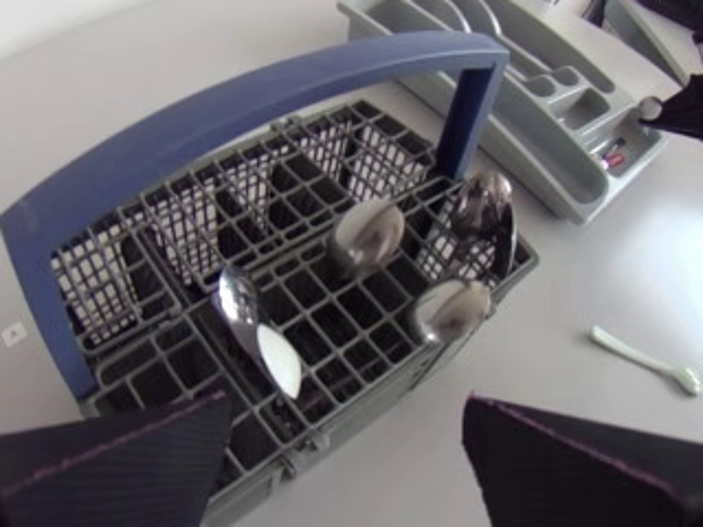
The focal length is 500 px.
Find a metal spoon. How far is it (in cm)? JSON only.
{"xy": [449, 310], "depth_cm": 20.8}
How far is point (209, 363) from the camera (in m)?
0.189
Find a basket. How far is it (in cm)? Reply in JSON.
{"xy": [249, 207], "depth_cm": 23.5}
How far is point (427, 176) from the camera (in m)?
0.265
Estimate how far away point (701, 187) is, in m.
0.552
